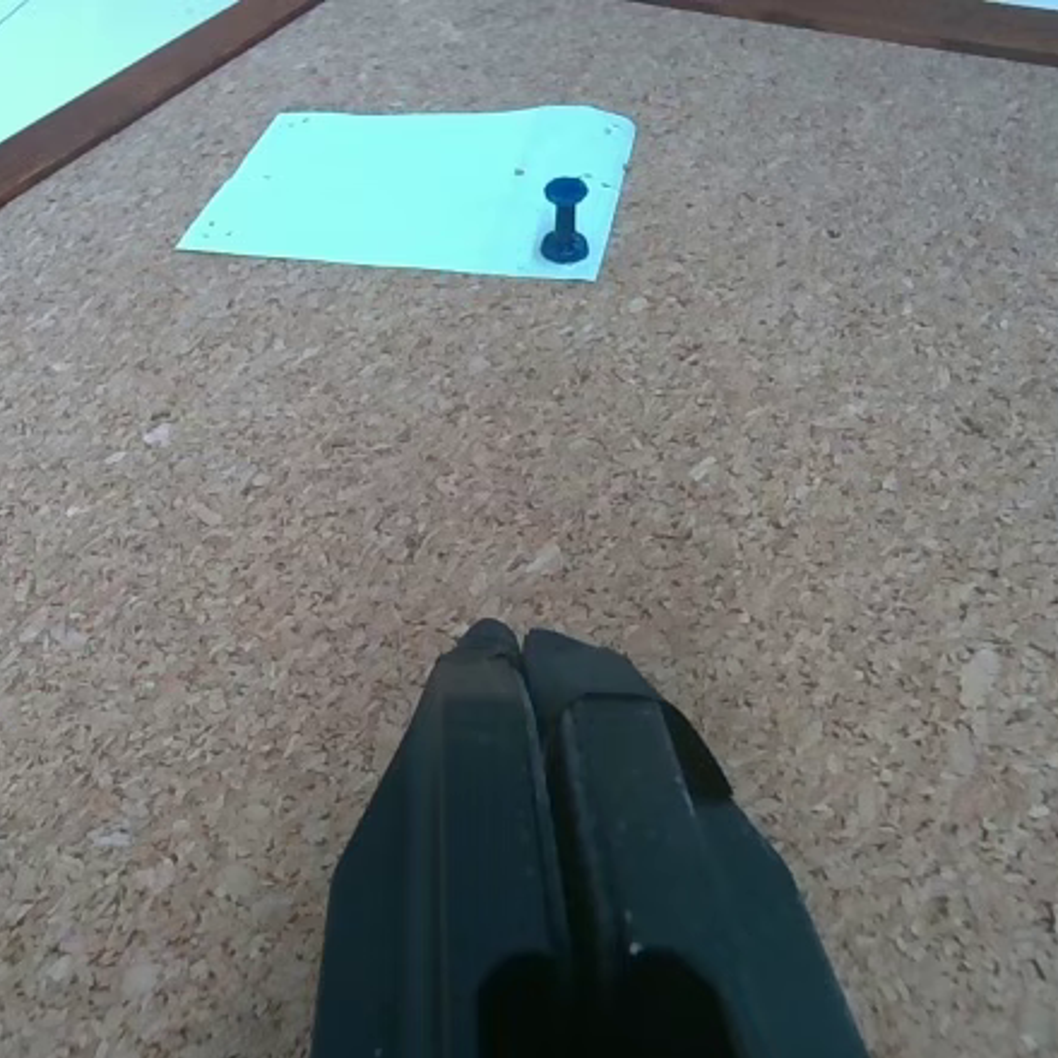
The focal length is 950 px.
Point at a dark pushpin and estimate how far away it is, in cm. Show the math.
Pixel: (561, 222)
Edge pixels: (565, 176), (565, 263)
Size in pixels = 263 - 176 = 87 px
Real size ≈ 1.3 cm
Distance from the camera = focal length * real size / size in pixels = 950 * 1.3 / 87 = 14.2 cm
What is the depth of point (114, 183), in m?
0.188
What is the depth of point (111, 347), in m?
0.154
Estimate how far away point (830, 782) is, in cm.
9.7
